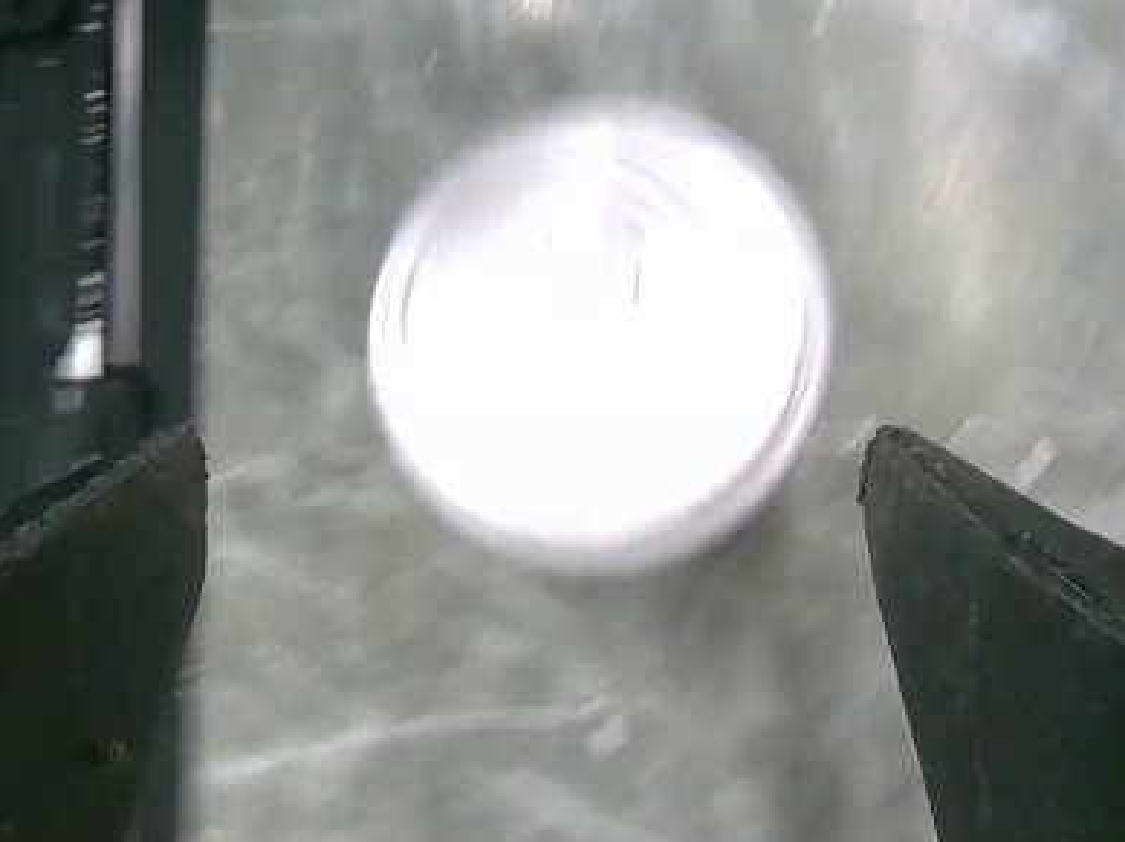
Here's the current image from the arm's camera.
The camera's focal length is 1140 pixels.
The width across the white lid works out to 3.5 inches.
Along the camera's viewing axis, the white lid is 8.4 inches out.
